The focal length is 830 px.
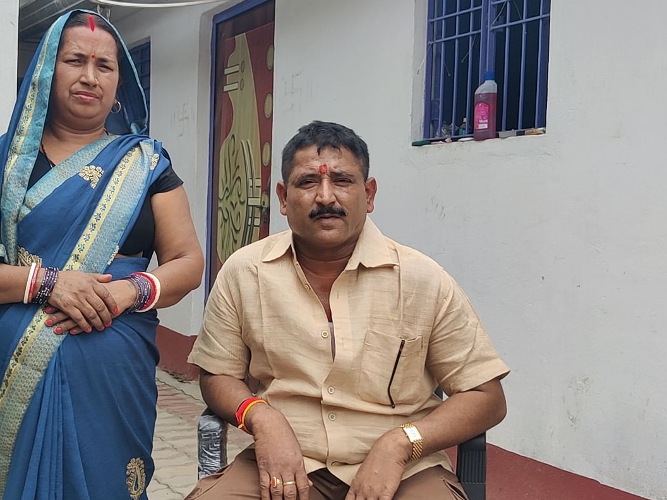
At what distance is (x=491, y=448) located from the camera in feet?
12.6

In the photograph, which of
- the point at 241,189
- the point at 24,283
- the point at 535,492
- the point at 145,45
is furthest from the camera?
the point at 145,45

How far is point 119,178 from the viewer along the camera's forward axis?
2.13 meters

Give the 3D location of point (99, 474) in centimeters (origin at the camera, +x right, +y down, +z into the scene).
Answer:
(-58, 56, 201)

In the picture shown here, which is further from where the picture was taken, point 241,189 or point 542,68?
point 241,189

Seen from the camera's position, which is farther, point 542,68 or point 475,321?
point 542,68

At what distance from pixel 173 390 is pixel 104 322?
4548 mm

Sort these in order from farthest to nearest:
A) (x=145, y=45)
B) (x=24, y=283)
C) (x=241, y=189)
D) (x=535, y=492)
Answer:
(x=145, y=45) > (x=241, y=189) > (x=535, y=492) > (x=24, y=283)

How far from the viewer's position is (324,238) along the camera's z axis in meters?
2.13

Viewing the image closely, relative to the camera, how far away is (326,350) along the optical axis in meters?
2.10

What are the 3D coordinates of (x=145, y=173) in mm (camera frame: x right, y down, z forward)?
(-504, -204, 2177)

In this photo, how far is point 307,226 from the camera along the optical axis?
2.14 metres

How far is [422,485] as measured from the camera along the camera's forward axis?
2.05m

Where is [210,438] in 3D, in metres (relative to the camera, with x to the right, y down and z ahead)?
(-0.32, 0.49, 2.13)

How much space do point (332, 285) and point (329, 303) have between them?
5 centimetres

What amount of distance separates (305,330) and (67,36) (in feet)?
3.24

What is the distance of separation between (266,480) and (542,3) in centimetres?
265

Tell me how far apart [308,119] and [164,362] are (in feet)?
9.58

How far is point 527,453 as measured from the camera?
12.1 feet

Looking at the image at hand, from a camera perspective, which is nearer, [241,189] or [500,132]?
[500,132]

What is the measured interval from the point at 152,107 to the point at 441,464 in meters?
5.78

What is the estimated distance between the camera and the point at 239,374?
2191 millimetres

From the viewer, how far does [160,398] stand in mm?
5996
